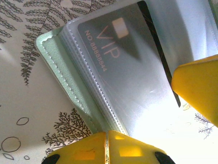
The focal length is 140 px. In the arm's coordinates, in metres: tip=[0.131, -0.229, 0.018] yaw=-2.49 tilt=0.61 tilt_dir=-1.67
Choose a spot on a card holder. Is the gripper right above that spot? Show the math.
Card holder: at (56, 61)
Where the gripper would land: (103, 134)
Offset right in the picture: about -0.031 m
Offset up in the picture: about 0.050 m
Picture right, in the arm's axes = (cos(yaw), sin(yaw)) = (cos(-2.49), sin(-2.49)) = (-0.795, -0.606)
Picture up, in the arm's axes = (-sin(yaw), cos(yaw)) = (0.606, -0.795)
Move = offset right * picture right + offset up * picture up = -0.031 * (-0.795, -0.606) + 0.050 * (0.606, -0.795) = (0.055, -0.021) m
Target = tip + move = (0.131, -0.229) + (0.055, -0.021) = (0.186, -0.250) m
Length of the move = sqrt(0.055^2 + (-0.021)^2) = 0.059 m
Lined up (within 0.02 m)? 0.059 >= 0.02, so no
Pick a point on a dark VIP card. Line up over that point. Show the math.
Dark VIP card: at (110, 46)
Where the gripper would land: (103, 134)
Offset right in the picture: about -0.001 m
Offset up in the picture: about 0.058 m
Picture right, in the arm's axes = (cos(yaw), sin(yaw)) = (cos(-2.49), sin(-2.49)) = (-0.795, -0.606)
Picture up, in the arm's axes = (-sin(yaw), cos(yaw)) = (0.606, -0.795)
Move = offset right * picture right + offset up * picture up = -0.001 * (-0.795, -0.606) + 0.058 * (0.606, -0.795) = (0.036, -0.046) m
Target = tip + move = (0.131, -0.229) + (0.036, -0.046) = (0.167, -0.275) m
Length of the move = sqrt(0.036^2 + (-0.046)^2) = 0.058 m
Lined up already (within 0.02 m)? 0.058 >= 0.02, so no
